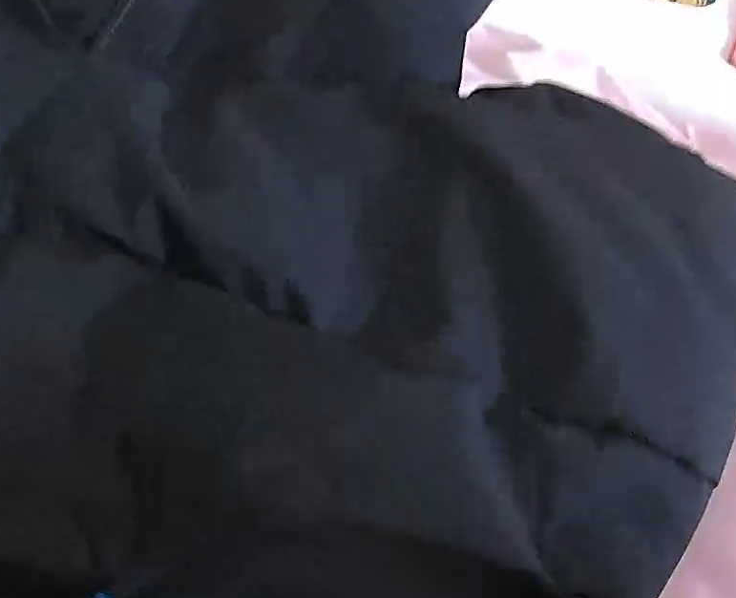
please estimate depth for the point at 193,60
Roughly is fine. 20 centimetres
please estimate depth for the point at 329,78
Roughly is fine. 20 centimetres
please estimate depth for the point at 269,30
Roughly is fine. 20 centimetres
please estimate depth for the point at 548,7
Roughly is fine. 41 centimetres
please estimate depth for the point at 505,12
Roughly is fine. 42 centimetres
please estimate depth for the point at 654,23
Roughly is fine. 39 centimetres
